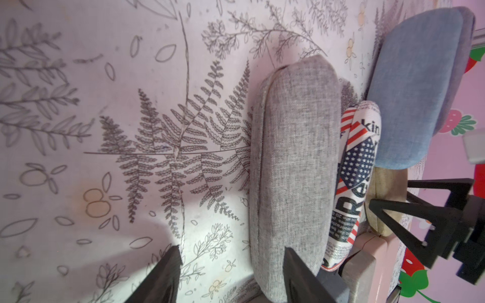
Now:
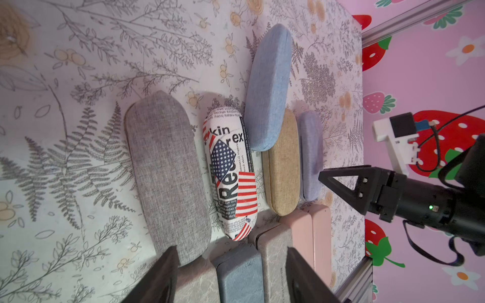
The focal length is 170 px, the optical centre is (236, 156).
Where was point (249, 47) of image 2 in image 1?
[376, 23]
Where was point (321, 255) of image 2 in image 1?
[383, 288]
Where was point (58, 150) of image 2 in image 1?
[175, 120]
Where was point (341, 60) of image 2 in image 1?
hidden
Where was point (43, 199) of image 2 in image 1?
[146, 191]
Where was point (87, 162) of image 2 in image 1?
[203, 144]
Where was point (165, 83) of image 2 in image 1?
[298, 47]
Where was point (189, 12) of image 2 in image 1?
out of view
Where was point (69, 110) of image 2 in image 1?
[196, 60]
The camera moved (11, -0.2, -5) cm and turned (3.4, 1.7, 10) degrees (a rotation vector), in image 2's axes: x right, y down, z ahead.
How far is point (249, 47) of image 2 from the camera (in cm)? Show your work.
Same point in image 1: (376, 23)
Lens distortion: small, but non-square pixels can throw off triangulation
Estimated depth ≈ 25.8 cm
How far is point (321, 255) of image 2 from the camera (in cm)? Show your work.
Same point in image 1: (383, 288)
Lens distortion: small, but non-square pixels can throw off triangulation
Estimated depth ≈ 33.8 cm
